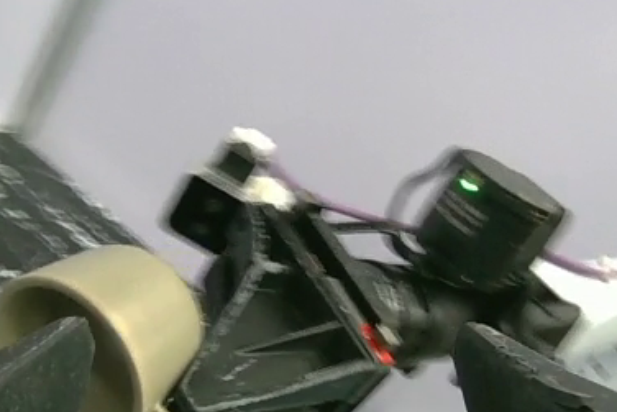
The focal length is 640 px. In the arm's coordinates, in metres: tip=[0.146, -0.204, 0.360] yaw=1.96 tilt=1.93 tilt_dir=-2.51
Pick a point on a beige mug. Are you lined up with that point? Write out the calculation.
Beige mug: pixel (138, 304)
Where the gripper would land if lowered straight down: below the image
Error right in the image ~ -0.026 m
Error up in the image ~ 0.057 m
Image right, in the arm's axes = (cos(yaw), sin(yaw)) = (cos(1.96), sin(1.96)) = (-0.379, 0.925)
Image up, in the arm's axes = (-sin(yaw), cos(yaw)) = (-0.925, -0.379)
Move = error right * image right + error up * image up = -0.026 * (-0.379, 0.925) + 0.057 * (-0.925, -0.379) = (-0.043, -0.046) m
Target = tip + move = (0.146, -0.204) + (-0.043, -0.046) = (0.103, -0.250) m
Length of the move = sqrt((-0.043)**2 + (-0.046)**2) = 0.063 m
Lined up (within 0.02 m)? 0.063 >= 0.02, so no
